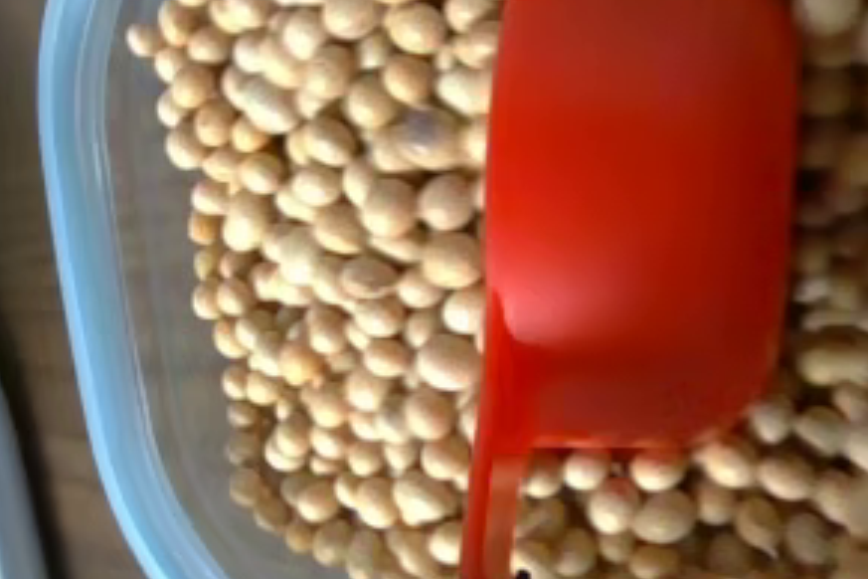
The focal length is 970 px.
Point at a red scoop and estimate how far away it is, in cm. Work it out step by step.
Location: (636, 222)
Opposite edges: (490, 306), (779, 326)
Size in the image = √((779 - 490)² + (326 - 306)²) = 290 px
True size ≈ 3.0 cm
Distance from the camera = focal length · true size / size in the image = 970 · 3.0 / 290 = 10.0 cm
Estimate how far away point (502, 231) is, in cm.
9.8
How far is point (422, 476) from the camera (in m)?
0.131
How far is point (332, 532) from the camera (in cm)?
13.9
